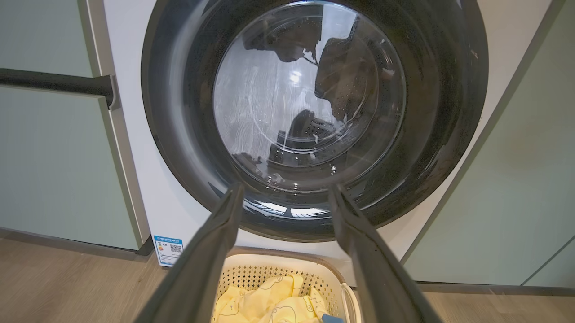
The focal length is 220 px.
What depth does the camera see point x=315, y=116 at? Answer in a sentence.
Along the camera's viewing axis, point x=315, y=116 is 36.7 cm out.
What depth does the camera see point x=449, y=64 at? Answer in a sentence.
Along the camera's viewing axis, point x=449, y=64 is 27.2 cm out.
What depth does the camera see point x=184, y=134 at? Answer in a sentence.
Along the camera's viewing axis, point x=184, y=134 is 34.6 cm out.
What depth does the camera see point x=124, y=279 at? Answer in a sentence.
Along the camera's viewing axis, point x=124, y=279 is 55.5 cm out.
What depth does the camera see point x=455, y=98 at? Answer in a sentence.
Along the camera's viewing axis, point x=455, y=98 is 28.7 cm out.
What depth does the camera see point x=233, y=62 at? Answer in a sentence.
Along the camera's viewing axis, point x=233, y=62 is 32.2 cm out.
